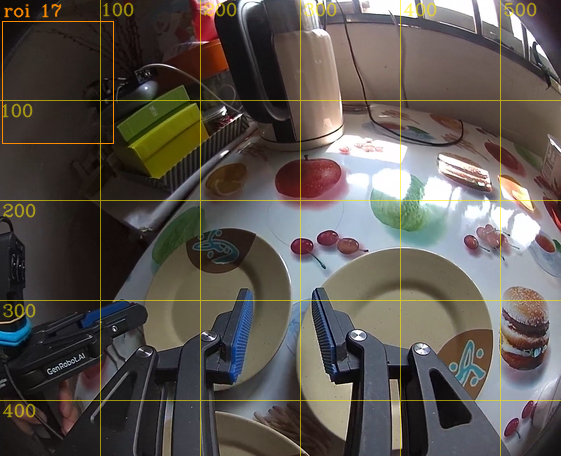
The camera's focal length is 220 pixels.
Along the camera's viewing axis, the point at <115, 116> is 28 centimeters out.
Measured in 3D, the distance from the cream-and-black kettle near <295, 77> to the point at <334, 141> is 12 centimeters.
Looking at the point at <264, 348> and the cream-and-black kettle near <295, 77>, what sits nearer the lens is the point at <264, 348>.
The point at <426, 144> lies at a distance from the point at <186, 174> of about 40 centimeters.
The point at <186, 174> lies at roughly 34 centimeters from the camera.
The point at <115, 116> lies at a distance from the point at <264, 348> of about 46 centimeters.
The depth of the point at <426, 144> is 25 centimeters.
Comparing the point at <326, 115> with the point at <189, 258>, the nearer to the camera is the point at <189, 258>.
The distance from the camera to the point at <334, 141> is 30 centimeters.
